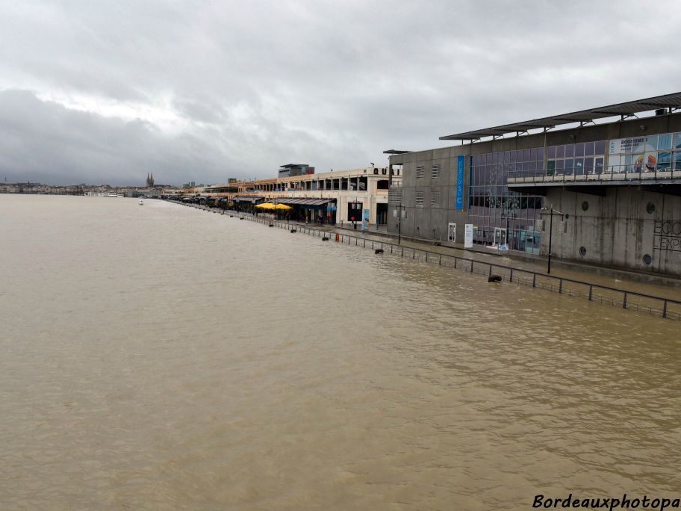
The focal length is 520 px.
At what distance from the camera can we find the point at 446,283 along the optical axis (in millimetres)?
30718

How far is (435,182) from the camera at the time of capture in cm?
5728

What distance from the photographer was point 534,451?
10473 mm

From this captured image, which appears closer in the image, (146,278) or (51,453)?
(51,453)

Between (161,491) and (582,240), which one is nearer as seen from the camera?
(161,491)

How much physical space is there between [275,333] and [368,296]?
8.46 metres

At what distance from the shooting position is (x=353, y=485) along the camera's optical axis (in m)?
9.28

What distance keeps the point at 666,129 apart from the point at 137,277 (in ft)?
109

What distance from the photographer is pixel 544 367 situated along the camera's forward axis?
15.7m

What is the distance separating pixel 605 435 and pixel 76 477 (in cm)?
1066

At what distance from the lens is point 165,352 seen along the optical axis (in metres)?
16.7

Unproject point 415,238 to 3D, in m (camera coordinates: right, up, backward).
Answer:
(8.35, 1.86, -57.87)

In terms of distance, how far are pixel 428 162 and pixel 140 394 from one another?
49.9 m

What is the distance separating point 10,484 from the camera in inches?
360

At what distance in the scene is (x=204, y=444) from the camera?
10638 millimetres

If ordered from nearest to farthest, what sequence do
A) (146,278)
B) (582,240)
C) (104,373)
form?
(104,373) → (146,278) → (582,240)

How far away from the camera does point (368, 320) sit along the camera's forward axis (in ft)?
70.3

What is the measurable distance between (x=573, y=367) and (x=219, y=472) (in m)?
11.1

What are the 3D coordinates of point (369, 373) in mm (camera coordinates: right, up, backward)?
(845, -3386, -14904)

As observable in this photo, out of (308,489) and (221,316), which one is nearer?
(308,489)

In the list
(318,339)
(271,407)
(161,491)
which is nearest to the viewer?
(161,491)

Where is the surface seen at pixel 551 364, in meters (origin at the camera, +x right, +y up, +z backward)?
(6.51, -3.35, -16.01)

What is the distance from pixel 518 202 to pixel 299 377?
118 ft
